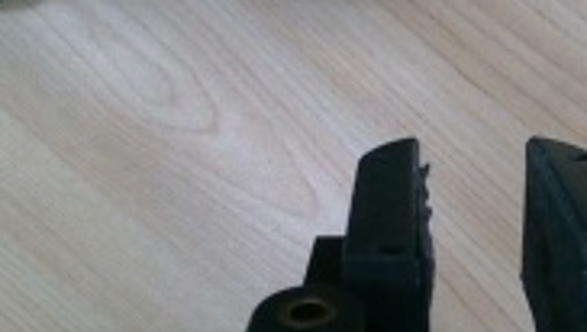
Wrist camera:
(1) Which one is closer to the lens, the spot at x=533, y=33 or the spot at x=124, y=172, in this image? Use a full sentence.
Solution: Comparing the spot at x=533, y=33 and the spot at x=124, y=172, the smaller distance from the camera belongs to the spot at x=533, y=33.
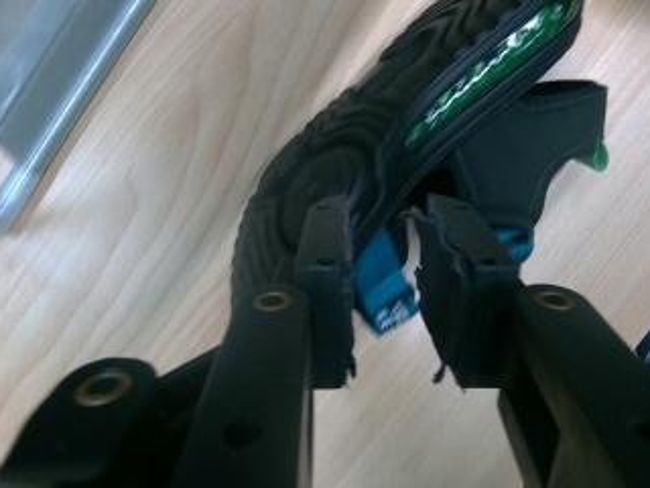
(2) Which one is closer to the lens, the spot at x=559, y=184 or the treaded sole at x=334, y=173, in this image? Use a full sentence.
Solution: Comparing the spot at x=559, y=184 and the treaded sole at x=334, y=173, the smaller distance from the camera belongs to the treaded sole at x=334, y=173.
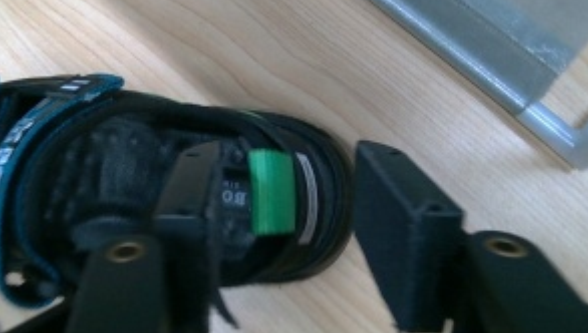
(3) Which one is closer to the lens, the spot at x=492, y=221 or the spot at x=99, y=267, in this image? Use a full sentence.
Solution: Comparing the spot at x=492, y=221 and the spot at x=99, y=267, the smaller distance from the camera belongs to the spot at x=99, y=267.
